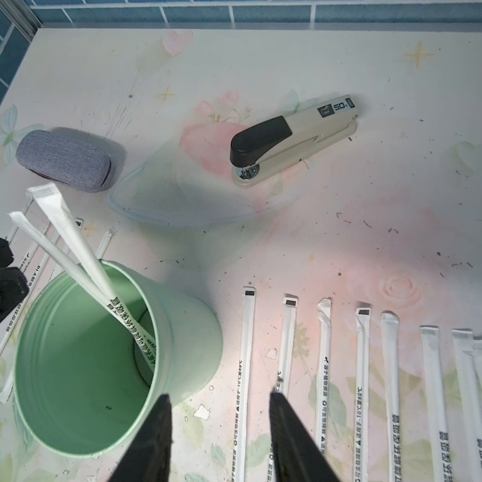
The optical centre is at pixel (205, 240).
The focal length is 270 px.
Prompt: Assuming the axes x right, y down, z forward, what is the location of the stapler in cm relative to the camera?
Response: (7.3, -10.9, 29.3)

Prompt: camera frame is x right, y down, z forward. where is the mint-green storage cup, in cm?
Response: (-10.0, 10.6, 21.2)

